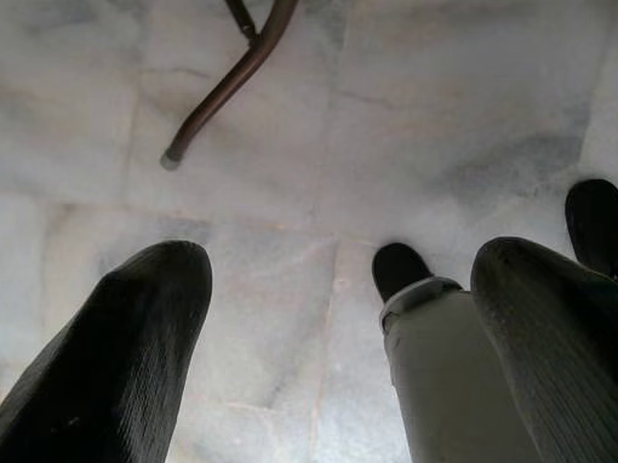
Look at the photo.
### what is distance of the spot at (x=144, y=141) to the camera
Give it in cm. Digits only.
68.6

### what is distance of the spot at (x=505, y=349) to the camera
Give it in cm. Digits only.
9.0

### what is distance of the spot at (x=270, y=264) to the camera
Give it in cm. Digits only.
66.1

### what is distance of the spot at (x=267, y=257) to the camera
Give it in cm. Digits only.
66.2

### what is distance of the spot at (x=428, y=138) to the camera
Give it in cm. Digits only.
62.7

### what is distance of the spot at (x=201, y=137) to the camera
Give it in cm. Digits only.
67.2

